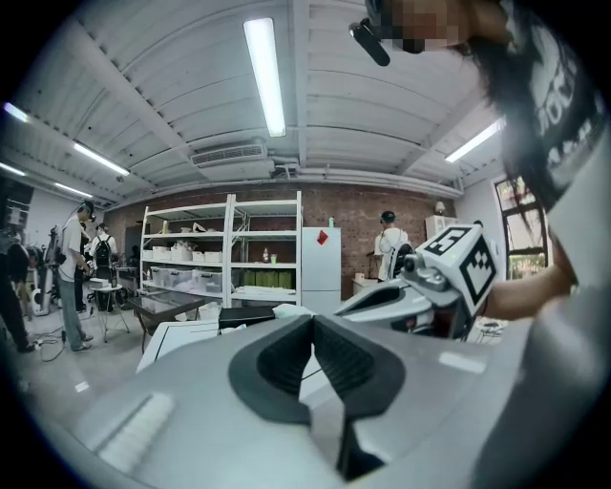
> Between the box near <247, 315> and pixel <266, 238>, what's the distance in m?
1.90 m
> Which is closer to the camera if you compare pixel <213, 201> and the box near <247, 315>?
the box near <247, 315>
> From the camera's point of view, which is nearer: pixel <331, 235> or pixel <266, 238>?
pixel <331, 235>
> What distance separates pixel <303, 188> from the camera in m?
2.75 m
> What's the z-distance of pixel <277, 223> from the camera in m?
2.62 m
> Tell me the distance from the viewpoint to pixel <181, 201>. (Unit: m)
2.69 m
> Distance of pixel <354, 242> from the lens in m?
2.66 m
